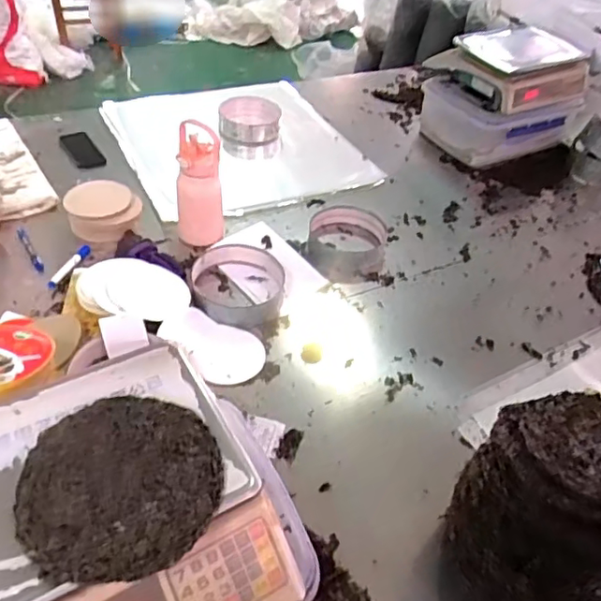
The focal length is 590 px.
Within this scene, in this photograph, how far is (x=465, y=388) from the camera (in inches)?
42.98

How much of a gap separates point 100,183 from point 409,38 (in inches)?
68.53

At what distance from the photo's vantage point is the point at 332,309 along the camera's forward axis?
47.74 inches

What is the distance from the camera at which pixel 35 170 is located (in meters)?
1.40

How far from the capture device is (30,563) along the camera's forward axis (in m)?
0.52

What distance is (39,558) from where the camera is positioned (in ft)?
1.68

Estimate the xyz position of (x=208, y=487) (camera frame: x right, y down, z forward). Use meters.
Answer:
(-0.091, 0.183, 0.578)

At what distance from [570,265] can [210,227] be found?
828 millimetres

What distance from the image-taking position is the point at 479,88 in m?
1.61

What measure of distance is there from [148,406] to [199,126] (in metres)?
0.71

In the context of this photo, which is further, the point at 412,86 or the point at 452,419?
the point at 412,86

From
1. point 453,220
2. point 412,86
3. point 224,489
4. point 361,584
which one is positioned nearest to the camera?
point 224,489

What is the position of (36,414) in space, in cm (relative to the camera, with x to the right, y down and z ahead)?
(-27.9, 12.1, 62.4)

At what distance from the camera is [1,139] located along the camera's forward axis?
1476 mm

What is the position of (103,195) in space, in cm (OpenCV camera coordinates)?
(-42.0, -22.4, 125.4)

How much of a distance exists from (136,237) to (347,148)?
69.2 centimetres

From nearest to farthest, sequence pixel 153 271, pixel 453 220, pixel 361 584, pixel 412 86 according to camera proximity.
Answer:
pixel 361 584, pixel 153 271, pixel 453 220, pixel 412 86

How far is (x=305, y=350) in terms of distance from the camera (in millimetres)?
1122

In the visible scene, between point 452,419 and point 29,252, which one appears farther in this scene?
point 29,252

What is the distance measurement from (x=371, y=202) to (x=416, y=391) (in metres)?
0.64

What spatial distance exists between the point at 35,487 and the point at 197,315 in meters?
0.58

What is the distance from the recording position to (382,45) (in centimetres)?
262.5

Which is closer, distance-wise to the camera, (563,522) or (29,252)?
(563,522)
